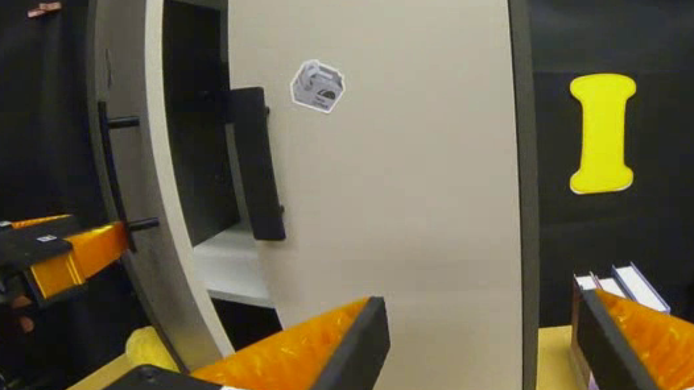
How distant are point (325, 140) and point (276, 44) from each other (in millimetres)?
105

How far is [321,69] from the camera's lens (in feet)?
1.131

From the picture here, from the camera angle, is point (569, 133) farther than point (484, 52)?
Yes

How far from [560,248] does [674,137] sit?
0.442 metres

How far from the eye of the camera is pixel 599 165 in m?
0.882

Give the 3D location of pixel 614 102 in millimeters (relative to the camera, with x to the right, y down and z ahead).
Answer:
(622, -233, 822)

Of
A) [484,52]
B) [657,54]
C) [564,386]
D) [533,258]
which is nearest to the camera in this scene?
[484,52]

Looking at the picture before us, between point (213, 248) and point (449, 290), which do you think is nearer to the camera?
point (449, 290)

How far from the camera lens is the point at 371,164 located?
362 mm

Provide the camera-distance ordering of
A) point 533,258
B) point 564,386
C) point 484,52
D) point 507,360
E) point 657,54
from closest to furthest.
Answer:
point 484,52, point 533,258, point 507,360, point 564,386, point 657,54

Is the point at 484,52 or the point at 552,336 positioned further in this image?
the point at 552,336

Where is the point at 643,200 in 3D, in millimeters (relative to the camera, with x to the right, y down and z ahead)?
(735, 50, 883)

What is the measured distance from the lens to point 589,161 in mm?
886

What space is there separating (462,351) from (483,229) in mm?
165

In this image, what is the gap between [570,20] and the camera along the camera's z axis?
2.577ft

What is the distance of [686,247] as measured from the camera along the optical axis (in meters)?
0.891

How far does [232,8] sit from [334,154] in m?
0.178

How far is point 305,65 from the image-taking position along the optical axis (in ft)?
1.137

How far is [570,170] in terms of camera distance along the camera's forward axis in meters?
0.904

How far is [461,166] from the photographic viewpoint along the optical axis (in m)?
0.348

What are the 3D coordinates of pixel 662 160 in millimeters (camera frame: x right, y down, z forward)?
(775, -66, 835)

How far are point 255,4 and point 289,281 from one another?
0.973 feet

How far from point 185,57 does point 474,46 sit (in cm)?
52.1
